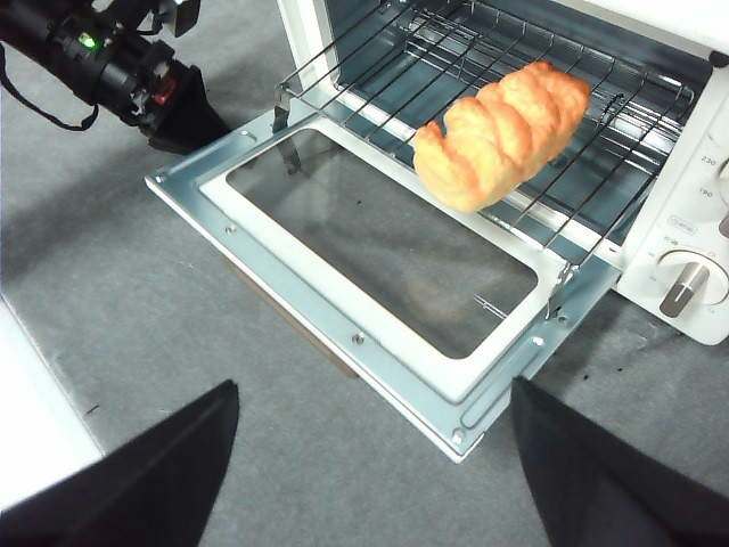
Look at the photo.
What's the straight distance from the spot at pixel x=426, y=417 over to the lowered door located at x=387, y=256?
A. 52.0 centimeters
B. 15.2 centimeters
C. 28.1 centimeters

B

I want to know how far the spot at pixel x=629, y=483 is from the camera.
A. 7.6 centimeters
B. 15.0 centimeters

A

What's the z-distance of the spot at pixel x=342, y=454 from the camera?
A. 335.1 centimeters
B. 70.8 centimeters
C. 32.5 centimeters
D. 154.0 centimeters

C

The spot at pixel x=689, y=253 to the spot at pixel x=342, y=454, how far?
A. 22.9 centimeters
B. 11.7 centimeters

A

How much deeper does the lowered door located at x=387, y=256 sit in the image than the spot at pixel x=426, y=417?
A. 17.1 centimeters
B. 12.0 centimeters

B

